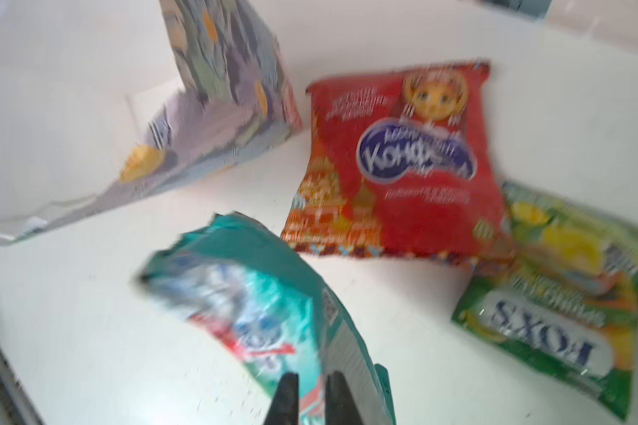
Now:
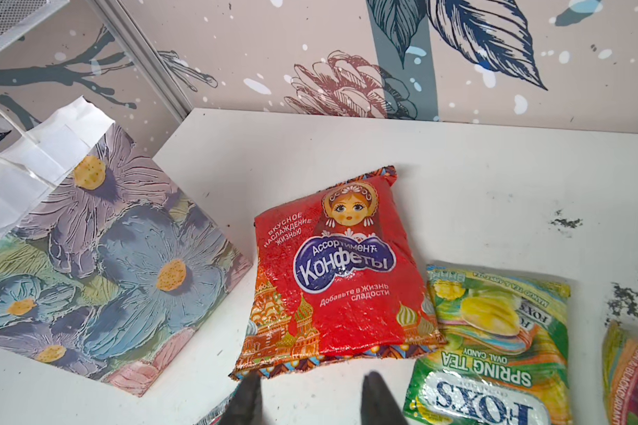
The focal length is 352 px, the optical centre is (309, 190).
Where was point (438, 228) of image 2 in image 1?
[518, 145]
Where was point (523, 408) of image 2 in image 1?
[587, 345]
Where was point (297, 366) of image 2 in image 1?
[352, 252]
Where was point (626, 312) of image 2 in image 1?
out of view
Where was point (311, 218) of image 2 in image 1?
[386, 99]
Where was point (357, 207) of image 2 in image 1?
[443, 99]
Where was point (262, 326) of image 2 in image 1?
[311, 202]
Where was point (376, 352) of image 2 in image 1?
[444, 258]
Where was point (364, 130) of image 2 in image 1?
[448, 10]
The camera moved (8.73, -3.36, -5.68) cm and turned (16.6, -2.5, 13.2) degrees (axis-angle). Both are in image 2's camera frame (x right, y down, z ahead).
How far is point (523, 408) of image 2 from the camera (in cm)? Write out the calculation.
In image 1: (587, 345)
Lens distortion: small, but non-square pixels can throw off triangulation
Depth ≈ 29.0 cm
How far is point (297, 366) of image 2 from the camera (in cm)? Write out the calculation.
In image 1: (352, 252)
Lens distortion: small, but non-square pixels can throw off triangulation
Depth ≈ 35.0 cm
